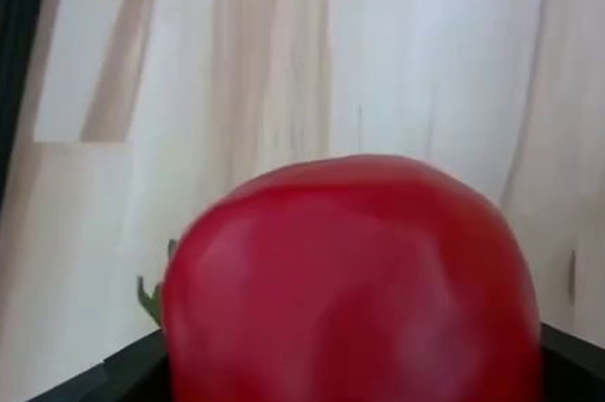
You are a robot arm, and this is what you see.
Question: Figure out the distance from the fingertips to the red tomato. [inches]
Answer: 1.7 in

